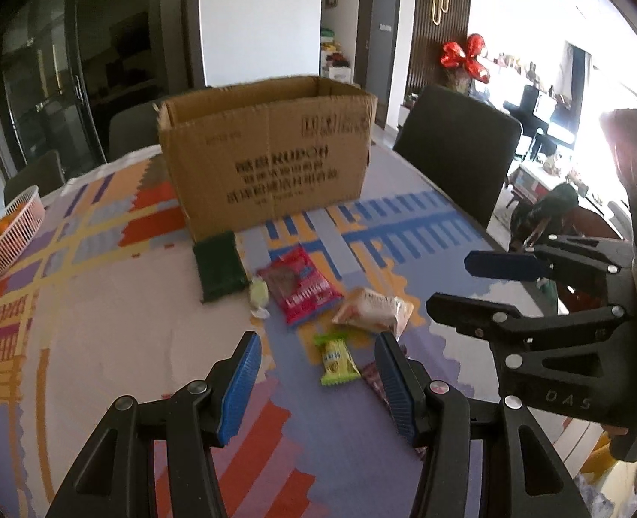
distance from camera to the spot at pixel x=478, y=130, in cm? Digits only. 58
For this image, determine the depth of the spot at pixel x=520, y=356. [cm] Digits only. 7
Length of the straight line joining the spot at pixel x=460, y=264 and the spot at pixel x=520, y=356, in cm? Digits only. 24
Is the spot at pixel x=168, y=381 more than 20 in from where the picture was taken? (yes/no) No.
